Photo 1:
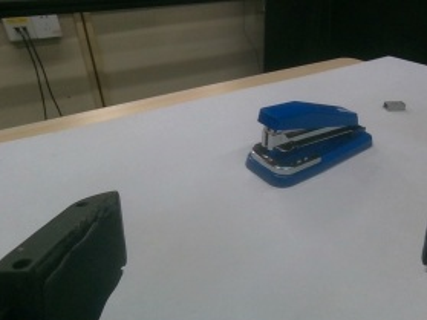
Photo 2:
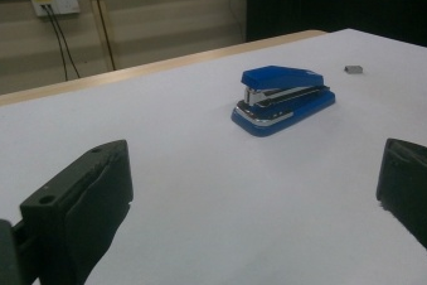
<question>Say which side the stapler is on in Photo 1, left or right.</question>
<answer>right</answer>
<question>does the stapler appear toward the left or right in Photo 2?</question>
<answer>right</answer>
